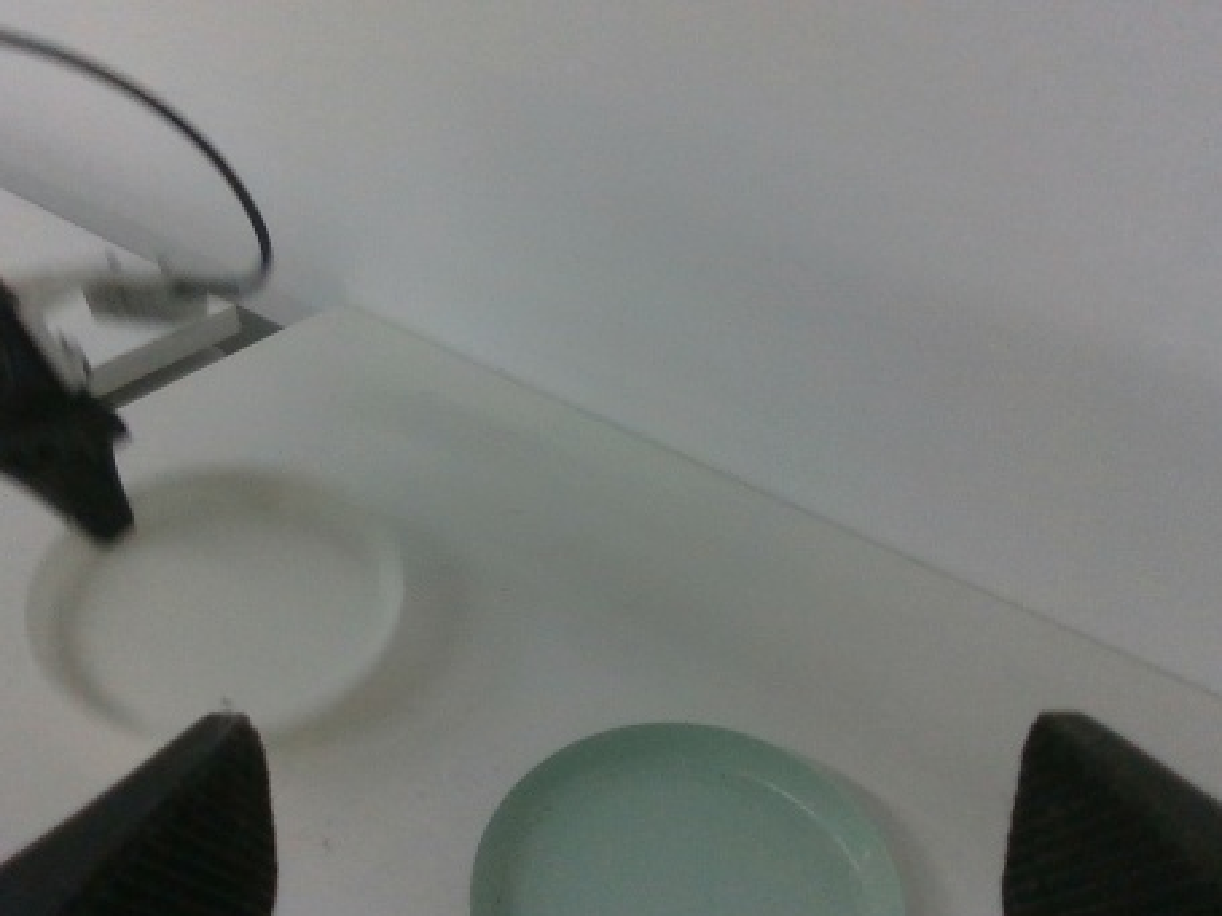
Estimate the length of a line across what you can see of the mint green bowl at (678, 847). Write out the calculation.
Actual size: about 18.3 cm
Opposite edges: (482, 844), (884, 844)
Size in the image = 884 - 482 = 402 px
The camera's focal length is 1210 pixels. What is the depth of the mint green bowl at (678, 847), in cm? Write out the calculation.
Distance from the camera = focal length * actual size / size in the image = 1210 * 18.3 / 402 = 55.1 cm
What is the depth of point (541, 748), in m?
0.615
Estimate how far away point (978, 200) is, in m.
0.612
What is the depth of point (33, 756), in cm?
59.4
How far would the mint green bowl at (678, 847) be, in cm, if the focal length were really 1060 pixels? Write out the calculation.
Distance from the camera = focal length * actual size / size in the image = 1060 * 18.3 / 402 = 48.3 cm
